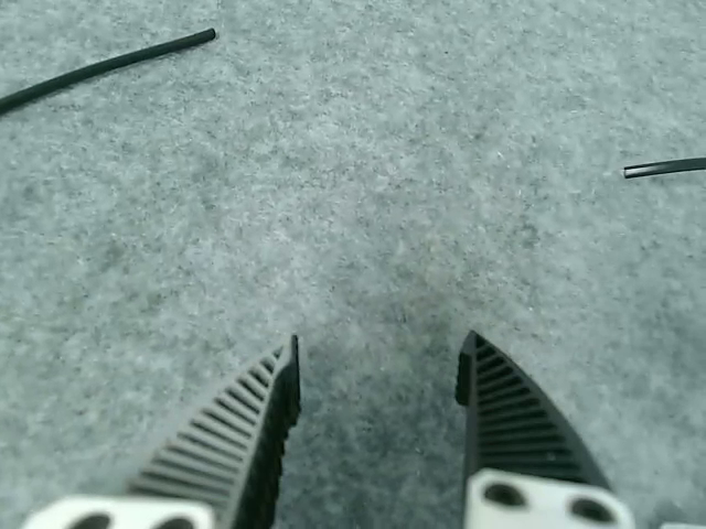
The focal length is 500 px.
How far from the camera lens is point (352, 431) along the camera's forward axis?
15.9cm

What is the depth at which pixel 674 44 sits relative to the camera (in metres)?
0.307

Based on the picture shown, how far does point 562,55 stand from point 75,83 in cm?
23.9

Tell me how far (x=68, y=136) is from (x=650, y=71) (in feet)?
0.989

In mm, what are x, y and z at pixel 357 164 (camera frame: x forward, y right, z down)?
(205, 3, -42)

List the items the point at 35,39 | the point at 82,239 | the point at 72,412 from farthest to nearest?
the point at 35,39 → the point at 82,239 → the point at 72,412

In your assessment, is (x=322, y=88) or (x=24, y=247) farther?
(x=322, y=88)

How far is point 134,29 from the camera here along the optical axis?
20.8cm

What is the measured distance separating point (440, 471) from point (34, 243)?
150mm

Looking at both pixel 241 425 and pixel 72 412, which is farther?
pixel 72 412

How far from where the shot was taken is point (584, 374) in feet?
0.619

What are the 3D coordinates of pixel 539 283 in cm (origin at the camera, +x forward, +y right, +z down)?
(20.2, 7.7, 0.8)

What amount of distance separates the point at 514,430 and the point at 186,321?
11.0cm

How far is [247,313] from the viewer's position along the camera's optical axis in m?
0.167

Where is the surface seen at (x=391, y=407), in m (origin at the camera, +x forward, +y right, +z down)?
(0.166, 0.013, 0.047)

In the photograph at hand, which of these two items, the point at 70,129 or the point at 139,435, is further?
the point at 70,129

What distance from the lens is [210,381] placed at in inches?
6.12

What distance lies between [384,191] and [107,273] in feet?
0.350

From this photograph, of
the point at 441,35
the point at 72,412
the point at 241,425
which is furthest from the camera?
the point at 441,35

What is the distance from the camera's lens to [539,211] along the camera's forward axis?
0.219 meters

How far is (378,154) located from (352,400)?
0.103m

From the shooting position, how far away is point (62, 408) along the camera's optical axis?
0.143 m

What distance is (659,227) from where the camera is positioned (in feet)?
0.762
